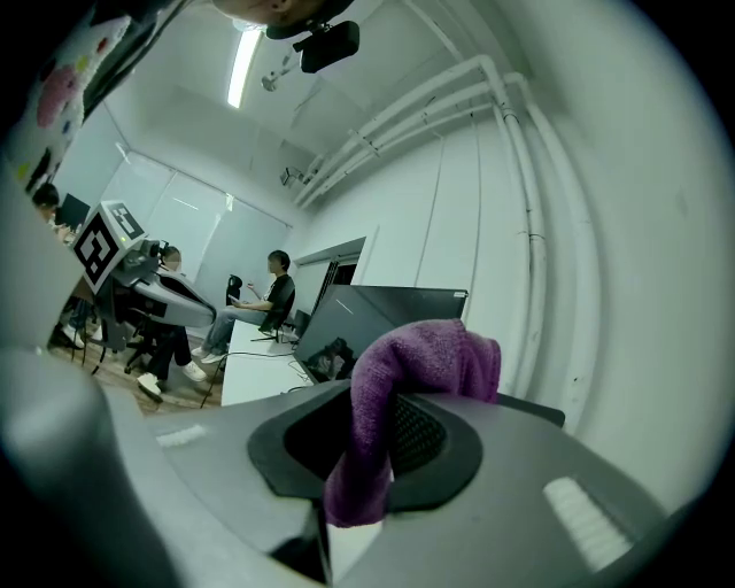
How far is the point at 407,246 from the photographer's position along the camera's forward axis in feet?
3.54

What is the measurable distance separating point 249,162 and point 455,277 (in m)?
3.88

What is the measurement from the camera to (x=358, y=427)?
84 mm

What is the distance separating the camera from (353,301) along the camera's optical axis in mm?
599

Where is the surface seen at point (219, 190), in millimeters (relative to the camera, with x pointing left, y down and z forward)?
(2542, -1800, 2201)

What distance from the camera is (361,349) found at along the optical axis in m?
0.46

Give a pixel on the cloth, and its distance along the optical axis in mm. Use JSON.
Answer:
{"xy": [419, 350], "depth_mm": 86}

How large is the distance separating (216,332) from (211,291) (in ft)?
5.24

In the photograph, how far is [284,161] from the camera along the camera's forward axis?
9.138 ft

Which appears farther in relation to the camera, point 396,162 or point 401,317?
point 396,162

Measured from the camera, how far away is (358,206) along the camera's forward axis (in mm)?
1847

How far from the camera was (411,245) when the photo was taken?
105.1cm

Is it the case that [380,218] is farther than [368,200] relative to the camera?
No

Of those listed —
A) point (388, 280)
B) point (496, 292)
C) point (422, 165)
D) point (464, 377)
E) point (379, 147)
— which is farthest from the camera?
point (379, 147)

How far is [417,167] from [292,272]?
2827 mm

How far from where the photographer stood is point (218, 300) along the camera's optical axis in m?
2.42

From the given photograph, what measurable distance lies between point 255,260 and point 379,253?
2.61 m

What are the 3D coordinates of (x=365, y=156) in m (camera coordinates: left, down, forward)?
(0.014, -1.546, 1.662)
